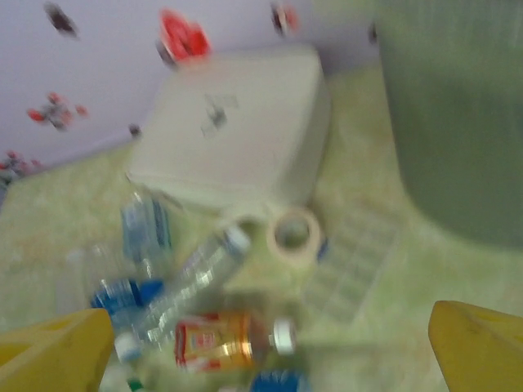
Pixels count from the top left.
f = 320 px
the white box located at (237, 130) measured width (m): 0.261
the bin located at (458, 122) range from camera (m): 0.189
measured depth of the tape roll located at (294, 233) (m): 0.381
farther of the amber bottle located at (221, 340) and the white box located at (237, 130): white box
